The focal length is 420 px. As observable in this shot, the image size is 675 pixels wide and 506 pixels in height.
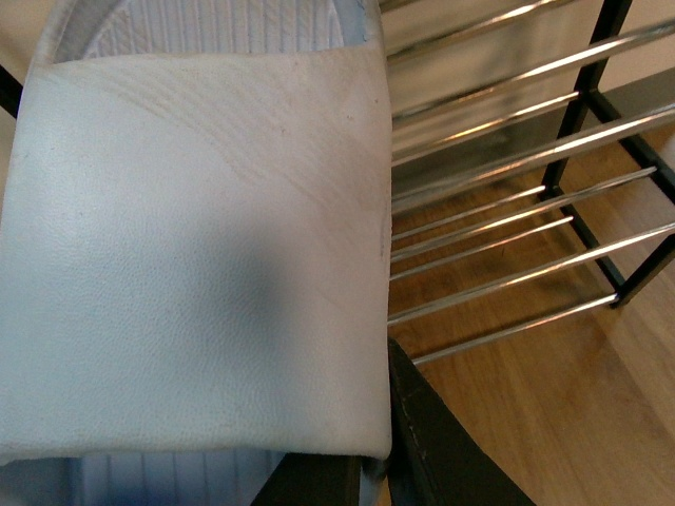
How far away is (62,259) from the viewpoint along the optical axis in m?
0.07

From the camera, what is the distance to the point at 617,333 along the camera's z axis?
1.606 feet

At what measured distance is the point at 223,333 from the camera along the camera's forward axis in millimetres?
66

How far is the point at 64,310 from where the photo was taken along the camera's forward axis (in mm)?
67

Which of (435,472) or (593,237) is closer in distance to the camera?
(435,472)

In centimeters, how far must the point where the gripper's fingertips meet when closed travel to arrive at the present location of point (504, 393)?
45.6

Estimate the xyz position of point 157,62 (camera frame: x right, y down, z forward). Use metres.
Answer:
(-0.032, -0.035, 0.075)

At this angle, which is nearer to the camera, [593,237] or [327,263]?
[327,263]

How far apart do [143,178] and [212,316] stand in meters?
0.03

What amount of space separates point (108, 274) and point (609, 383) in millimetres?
544

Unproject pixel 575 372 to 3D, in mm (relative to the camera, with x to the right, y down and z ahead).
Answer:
(275, 133, 482)

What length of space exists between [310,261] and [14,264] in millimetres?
50

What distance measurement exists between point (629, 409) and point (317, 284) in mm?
522

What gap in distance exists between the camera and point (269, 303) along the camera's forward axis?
68mm

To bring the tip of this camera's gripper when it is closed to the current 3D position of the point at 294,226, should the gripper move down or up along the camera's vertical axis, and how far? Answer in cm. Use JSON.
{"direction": "up", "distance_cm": 2.8}

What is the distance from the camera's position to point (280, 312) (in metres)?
0.07

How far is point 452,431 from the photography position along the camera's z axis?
6.7 cm

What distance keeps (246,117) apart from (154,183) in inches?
0.76

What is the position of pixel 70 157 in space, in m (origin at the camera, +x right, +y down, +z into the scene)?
(-0.046, -0.017, 0.072)

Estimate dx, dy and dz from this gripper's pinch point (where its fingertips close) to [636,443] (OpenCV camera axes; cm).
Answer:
(30.4, 17.1, 33.4)

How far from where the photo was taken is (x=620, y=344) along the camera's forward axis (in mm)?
484

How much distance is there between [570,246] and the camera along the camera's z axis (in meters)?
0.55

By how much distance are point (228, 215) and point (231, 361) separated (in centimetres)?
2.4

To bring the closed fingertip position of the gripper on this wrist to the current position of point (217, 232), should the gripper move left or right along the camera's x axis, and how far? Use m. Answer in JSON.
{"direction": "left", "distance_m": 0.028}
